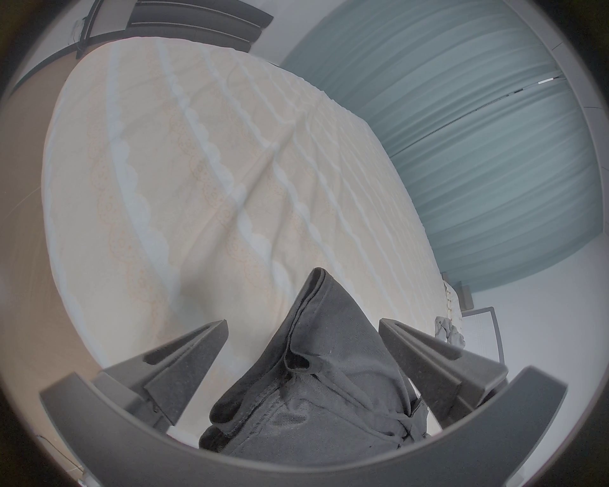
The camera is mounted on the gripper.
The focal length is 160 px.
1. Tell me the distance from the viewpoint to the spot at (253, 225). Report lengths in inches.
about 5.6in
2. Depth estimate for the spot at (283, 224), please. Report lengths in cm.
about 16.8cm
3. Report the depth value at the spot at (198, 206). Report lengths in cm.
about 11.0cm
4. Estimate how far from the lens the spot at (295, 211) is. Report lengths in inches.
about 7.3in
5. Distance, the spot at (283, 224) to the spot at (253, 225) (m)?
about 0.035m
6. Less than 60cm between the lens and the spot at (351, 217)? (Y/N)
Y
